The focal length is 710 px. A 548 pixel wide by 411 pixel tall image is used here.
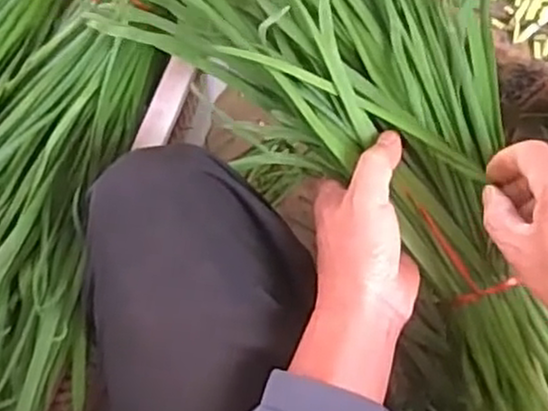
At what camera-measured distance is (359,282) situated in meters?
0.458

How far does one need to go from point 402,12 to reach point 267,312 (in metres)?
0.228

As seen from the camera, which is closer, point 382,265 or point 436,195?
point 382,265

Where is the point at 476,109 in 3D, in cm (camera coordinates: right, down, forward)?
(14.4, -6.9, 50.3)

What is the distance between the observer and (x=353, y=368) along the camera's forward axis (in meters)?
0.454

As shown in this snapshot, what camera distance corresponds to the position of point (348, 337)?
1.484ft

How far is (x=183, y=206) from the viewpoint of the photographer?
18.44 inches

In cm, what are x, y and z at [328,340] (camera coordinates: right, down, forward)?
(3.3, 8.2, 45.4)

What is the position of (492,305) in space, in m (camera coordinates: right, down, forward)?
(0.152, 0.068, 0.510)

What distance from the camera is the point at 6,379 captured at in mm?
488

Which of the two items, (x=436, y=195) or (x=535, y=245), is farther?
(x=436, y=195)

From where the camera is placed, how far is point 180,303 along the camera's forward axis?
45.6cm

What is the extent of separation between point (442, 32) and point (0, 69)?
0.340 m

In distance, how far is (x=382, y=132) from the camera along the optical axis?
0.505 metres

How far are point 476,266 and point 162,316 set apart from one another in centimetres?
22.0

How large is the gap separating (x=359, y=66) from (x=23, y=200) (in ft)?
0.861

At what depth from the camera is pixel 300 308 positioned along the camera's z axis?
19.20 inches

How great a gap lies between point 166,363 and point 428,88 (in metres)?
0.255

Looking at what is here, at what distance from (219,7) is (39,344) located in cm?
26.3

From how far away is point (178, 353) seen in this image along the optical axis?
1.493 ft
